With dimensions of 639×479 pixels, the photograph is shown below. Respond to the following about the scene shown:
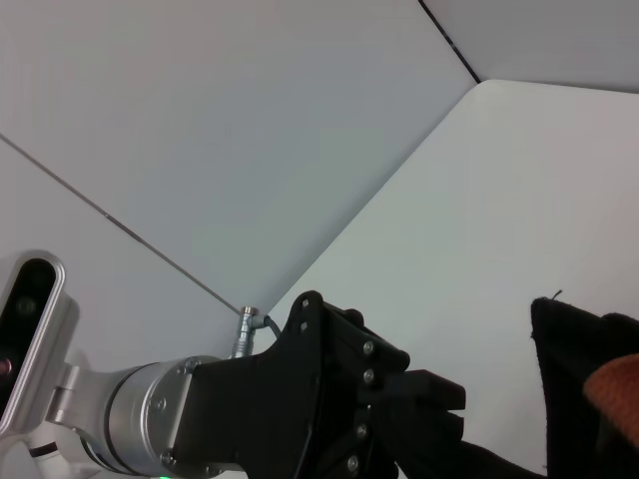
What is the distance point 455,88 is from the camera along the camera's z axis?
0.750 m

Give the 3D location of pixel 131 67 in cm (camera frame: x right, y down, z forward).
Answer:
(-19.0, -16.9, 59.3)

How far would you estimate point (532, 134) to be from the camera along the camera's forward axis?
603 mm

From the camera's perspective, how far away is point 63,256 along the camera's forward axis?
0.625 metres

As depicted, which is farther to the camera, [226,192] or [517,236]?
[226,192]

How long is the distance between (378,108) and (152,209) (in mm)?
285

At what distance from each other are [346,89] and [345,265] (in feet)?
0.664

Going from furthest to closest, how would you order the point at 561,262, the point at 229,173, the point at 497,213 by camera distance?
the point at 229,173, the point at 497,213, the point at 561,262

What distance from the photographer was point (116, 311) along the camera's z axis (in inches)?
26.26

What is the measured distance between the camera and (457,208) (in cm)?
60.4

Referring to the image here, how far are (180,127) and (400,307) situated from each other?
0.961 feet

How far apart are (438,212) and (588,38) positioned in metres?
0.206

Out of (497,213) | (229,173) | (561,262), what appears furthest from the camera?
(229,173)

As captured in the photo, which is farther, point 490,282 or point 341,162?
point 341,162

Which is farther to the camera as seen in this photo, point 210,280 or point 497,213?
point 210,280

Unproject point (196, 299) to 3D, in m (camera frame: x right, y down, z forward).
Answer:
(-0.150, 0.068, 0.700)

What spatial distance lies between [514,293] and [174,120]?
1.235 ft

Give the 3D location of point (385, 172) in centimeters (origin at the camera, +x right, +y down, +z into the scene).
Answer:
(7.4, -8.6, 74.8)

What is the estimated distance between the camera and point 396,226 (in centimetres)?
65.6

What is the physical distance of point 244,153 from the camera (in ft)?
2.186

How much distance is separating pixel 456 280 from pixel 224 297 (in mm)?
296

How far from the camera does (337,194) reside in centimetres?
73.1

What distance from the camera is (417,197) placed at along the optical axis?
66.6 centimetres
